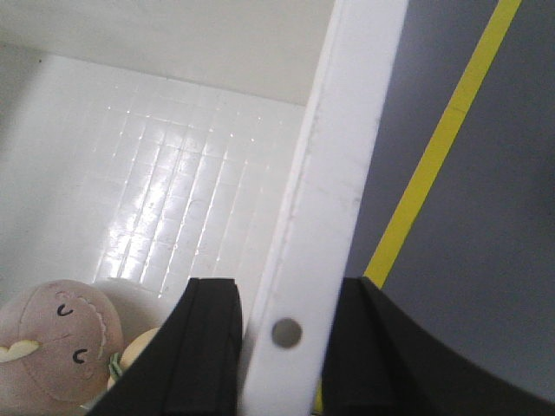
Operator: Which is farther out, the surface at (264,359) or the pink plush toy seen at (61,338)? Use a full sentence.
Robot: Of the surface at (264,359) and the pink plush toy seen at (61,338), the one farther from the camera is the pink plush toy seen at (61,338).
